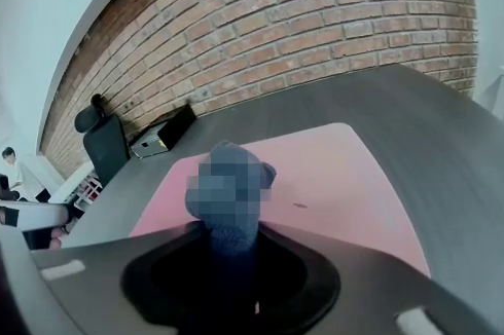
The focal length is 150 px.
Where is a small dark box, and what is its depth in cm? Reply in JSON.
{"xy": [166, 131], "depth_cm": 53.7}
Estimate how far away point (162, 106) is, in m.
0.731
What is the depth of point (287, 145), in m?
0.301
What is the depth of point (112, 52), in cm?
59.6
